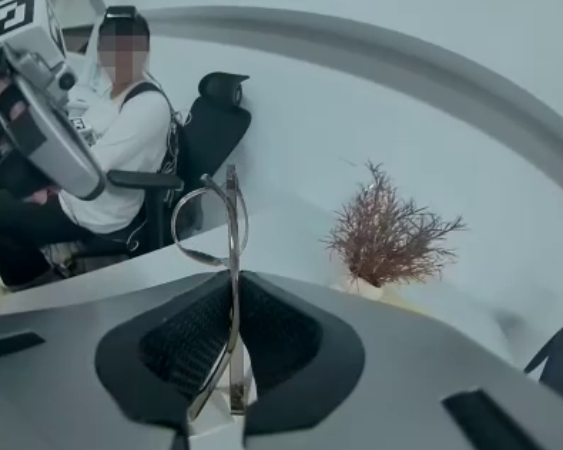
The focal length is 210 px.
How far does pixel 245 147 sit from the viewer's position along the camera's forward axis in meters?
1.004

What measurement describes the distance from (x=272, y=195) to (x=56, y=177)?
0.947m

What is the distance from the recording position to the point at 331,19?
58.5cm

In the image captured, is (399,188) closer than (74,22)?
Yes

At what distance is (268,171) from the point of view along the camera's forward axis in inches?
39.32

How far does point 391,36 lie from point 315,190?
26.65 inches

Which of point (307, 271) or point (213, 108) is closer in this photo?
point (307, 271)

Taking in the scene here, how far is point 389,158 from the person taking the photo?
0.803 meters

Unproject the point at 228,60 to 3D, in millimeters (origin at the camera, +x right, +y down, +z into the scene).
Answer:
(-254, -865, 897)

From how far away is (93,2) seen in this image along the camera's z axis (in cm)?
81.8

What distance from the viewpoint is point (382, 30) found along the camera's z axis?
54.6 cm

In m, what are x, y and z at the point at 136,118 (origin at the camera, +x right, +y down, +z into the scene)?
(-0.443, -0.311, 0.505)

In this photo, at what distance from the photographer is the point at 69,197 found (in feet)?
1.568

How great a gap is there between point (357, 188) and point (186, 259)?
0.737 metres

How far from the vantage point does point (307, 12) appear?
58.5 centimetres

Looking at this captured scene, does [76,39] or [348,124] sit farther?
[76,39]

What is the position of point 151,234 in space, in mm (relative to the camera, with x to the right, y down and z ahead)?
(-487, 55, 740)

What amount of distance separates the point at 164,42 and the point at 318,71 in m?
1.178

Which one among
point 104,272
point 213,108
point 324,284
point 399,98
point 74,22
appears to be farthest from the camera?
point 74,22

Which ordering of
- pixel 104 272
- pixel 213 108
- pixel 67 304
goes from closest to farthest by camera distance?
pixel 67 304, pixel 104 272, pixel 213 108

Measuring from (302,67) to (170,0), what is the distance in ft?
3.339

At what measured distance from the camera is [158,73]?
1.082 metres

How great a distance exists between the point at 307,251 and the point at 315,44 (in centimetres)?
86.3
